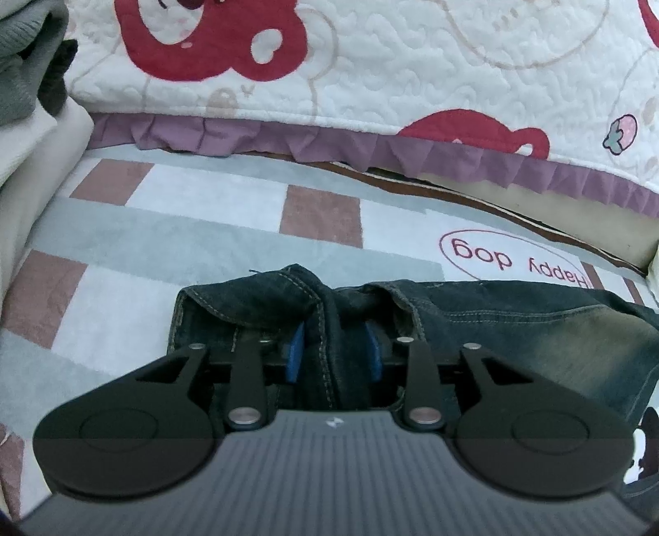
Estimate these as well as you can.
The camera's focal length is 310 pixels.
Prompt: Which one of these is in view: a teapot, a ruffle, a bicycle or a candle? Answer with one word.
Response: Ruffle

Prompt: what is distance of the checked bed sheet at (173, 255) to the camera
Roughly is fine.
Response: 20 centimetres

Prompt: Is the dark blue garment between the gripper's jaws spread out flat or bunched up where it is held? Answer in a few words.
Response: Bunched up

Prompt: For this image, determine the depth of the dark denim jeans at (473, 318). Roughly is fine.
Response: 21 centimetres

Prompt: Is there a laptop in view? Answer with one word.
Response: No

